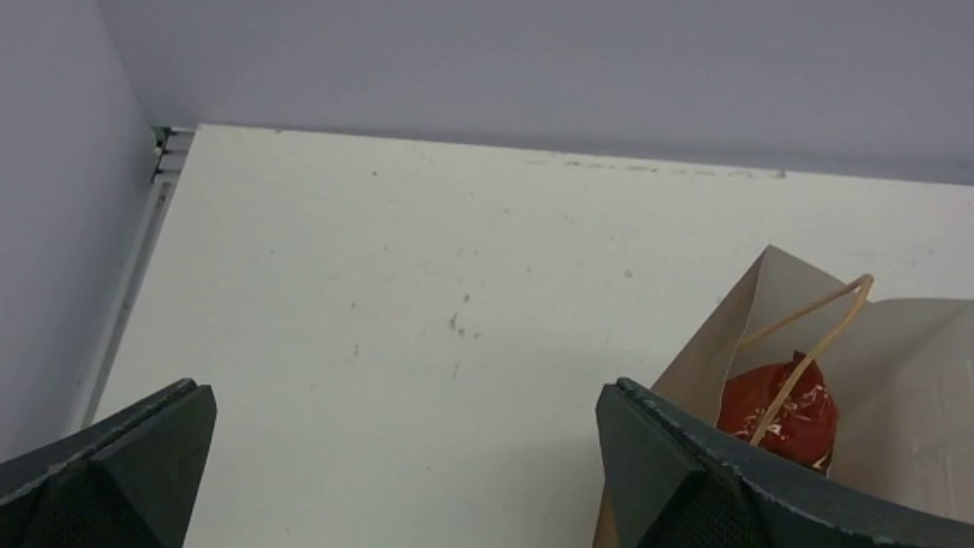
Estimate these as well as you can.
The bag seen at (x=899, y=361) is on the left or the right of the end effector?
right
How much does the wrist need to advance for the fingertips to be even with the bag seen at (x=899, y=361) (cm)?
13.3 cm
